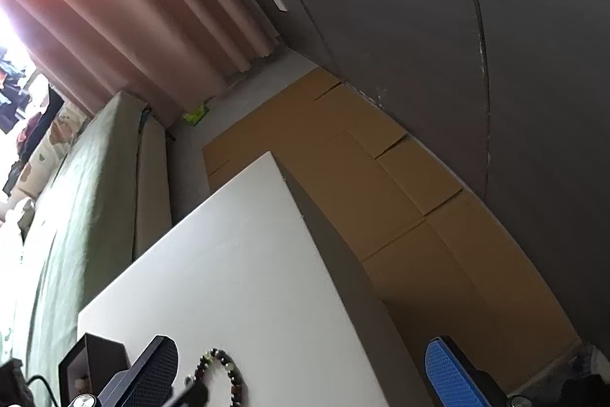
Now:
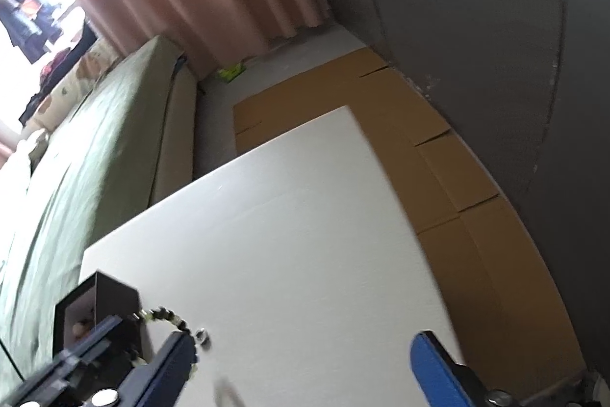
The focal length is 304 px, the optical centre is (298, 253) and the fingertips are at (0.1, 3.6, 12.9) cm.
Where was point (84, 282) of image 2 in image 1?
[77, 344]
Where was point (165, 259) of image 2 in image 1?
[141, 314]
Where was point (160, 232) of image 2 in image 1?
[134, 291]
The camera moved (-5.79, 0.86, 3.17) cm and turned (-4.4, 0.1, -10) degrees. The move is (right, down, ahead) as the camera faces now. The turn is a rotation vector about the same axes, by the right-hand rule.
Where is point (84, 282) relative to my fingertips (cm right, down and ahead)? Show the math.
In image 1: (77, 344)
Lens distortion: too large to triangulate
Depth by eye ≈ 26.2 cm
Right of the camera ≈ -22.7 cm
Down from the camera ≈ 3.1 cm
From the fingertips = (right, down, depth) − fingertips = (-22.7, 3.1, 26.2) − (0.1, 3.6, 12.9) = (-22.8, -0.5, 13.3) cm
If I closed now, would that point be between the fingertips? no
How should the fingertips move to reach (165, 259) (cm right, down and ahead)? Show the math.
In image 1: (141, 314)
Lens distortion: too large to triangulate
Depth by eye ≈ 30.3 cm
Right of the camera ≈ -14.3 cm
Down from the camera ≈ 0.7 cm
From the fingertips = (right, down, depth) − fingertips = (-14.3, 0.7, 30.3) − (0.1, 3.6, 12.9) = (-14.4, -2.9, 17.4) cm
If I closed now, would that point be between the fingertips? no
